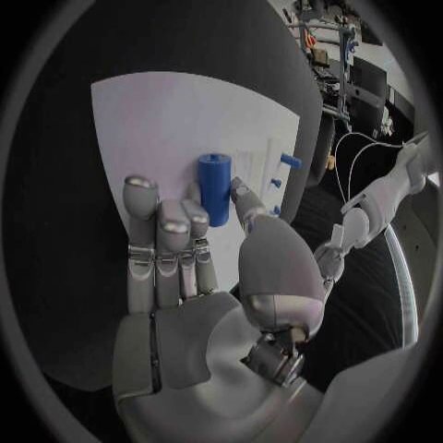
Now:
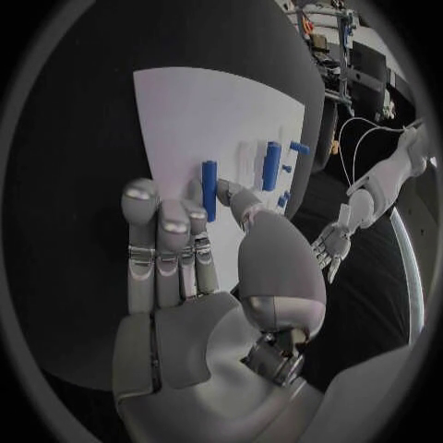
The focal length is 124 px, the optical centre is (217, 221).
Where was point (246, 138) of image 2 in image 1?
[226, 149]
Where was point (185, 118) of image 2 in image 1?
[150, 126]
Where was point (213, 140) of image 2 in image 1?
[184, 150]
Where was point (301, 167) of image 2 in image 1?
[293, 181]
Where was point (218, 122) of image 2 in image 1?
[190, 129]
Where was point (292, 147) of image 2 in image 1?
[283, 160]
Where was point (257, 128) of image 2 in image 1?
[241, 138]
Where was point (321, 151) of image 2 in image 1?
[317, 166]
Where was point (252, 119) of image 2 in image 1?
[234, 127]
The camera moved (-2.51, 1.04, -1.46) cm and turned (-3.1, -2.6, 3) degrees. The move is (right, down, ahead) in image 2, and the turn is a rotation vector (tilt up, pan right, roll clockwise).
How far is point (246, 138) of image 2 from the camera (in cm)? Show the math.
Match in image 1: (226, 149)
Lens distortion: too large to triangulate
Depth ≈ 14.7 cm
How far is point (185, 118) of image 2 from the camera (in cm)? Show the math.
Match in image 1: (150, 126)
Lens distortion: too large to triangulate
Depth ≈ 9.2 cm
